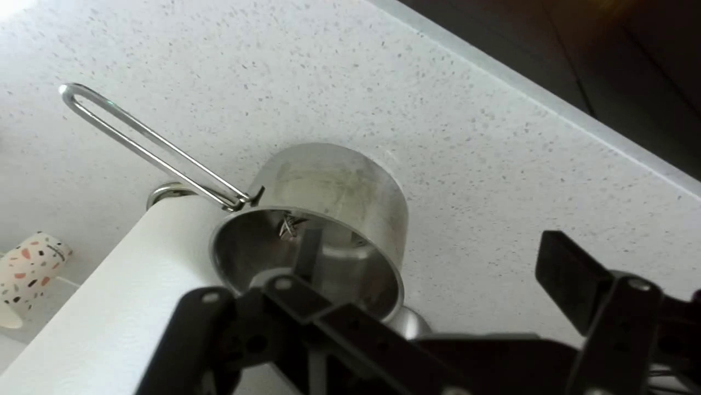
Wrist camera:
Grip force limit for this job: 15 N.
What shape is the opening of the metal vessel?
Round

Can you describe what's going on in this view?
A metal pot with a long wire handle lies tipped on its side on a pale speckled countertop, with black gripper parts in front of it. A white roll-like object is next to it, and a patterned item sits at the left edge. A dark area is visible beyond the counter's edge.

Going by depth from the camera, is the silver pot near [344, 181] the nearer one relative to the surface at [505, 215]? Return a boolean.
true

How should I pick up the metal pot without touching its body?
Grip it firmly by the long wire handle and keep it steady as you lift.

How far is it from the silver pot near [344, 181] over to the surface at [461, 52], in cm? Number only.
12.9

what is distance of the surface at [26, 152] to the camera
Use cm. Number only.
47.2

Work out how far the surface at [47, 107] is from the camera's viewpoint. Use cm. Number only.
41.5

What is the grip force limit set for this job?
15 N

